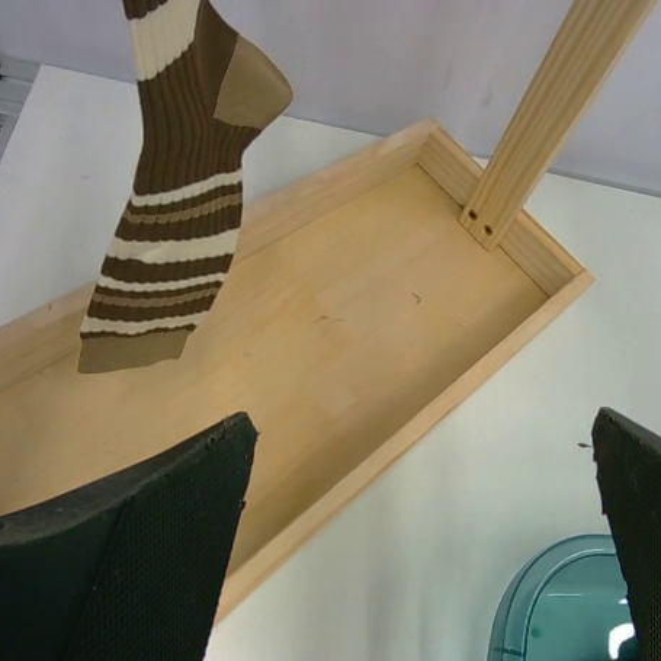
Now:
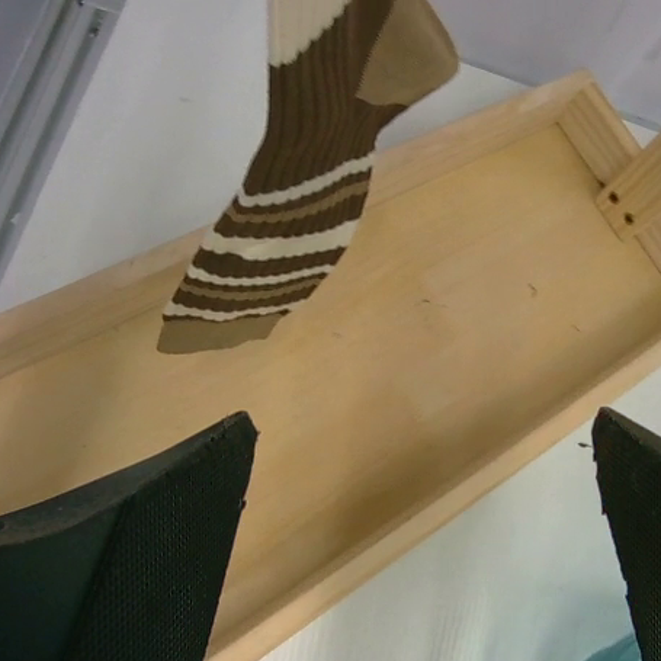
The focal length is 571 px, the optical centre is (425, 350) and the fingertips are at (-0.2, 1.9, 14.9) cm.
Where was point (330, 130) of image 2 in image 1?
[196, 141]
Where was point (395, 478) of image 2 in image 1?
[317, 469]
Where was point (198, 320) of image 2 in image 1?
[112, 335]
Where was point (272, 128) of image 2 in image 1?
[147, 134]
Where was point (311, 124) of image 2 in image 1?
[179, 133]
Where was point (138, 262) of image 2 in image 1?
[56, 305]
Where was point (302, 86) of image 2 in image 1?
[166, 100]
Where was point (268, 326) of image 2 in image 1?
[178, 342]
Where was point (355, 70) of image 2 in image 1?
[209, 96]
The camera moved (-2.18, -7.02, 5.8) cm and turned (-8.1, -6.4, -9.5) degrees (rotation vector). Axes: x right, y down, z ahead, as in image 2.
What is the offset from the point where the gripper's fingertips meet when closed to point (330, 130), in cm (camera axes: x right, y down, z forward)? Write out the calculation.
Match in image 1: (196, 141)
Lens distortion: small
Without the rotation = (196, 141) rotated by (8.1, 6.4, 9.5) degrees = (299, 22)
Parallax in y = 22 - 130 = -108 px
Pixels from centre = 22 - 350 = -328 px
Depth = (focal length * move down - pixels from centre * move ahead) / parallax = (571 * (-7.02) - (-328) * 5.8) / (-108) = (-4008.42 - (-1902.4)) / (-108) = -2106.02 / (-108) = 19.5 cm
Right of the camera = (x - centre x) * depth / focal length = (330 - 425) * 19.5 / 571 = -3.2 cm
Down from the camera = (y - centre y) * depth / focal length = (130 - 350) * 19.5 / 571 = -7.5 cm
From the fingertips = (right, down, depth) - fingertips = (-3.2, -7.5, 19.5) - (-0.2, 1.9, 14.9) = (-3.0, -9.4, 4.6) cm
Between the fingers? no
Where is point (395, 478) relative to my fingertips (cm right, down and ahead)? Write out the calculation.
Match in image 1: (317, 469)
Lens distortion: small
Without the rotation = (317, 469) rotated by (8.1, 6.4, 9.5) degrees = (372, 372)
Parallax in y = 372 - 478 = -106 px
Pixels from centre = 372 - 350 = 22 px
Depth = (focal length * move down - pixels from centre * move ahead) / parallax = (571 * (-7.02) - 22 * 5.8) / (-106) = (-4008.42 - 127.6) / (-106) = -4136.02 / (-106) = 39.0 cm
Right of the camera = (x - centre x) * depth / focal length = (395 - 425) * 39.0 / 571 = -2.0 cm
Down from the camera = (y - centre y) * depth / focal length = (478 - 350) * 39.0 / 571 = 8.7 cm
From the fingertips = (right, down, depth) - fingertips = (-2.0, 8.7, 39.0) - (-0.2, 1.9, 14.9) = (-1.8, 6.8, 24.1) cm
Between the fingers? no
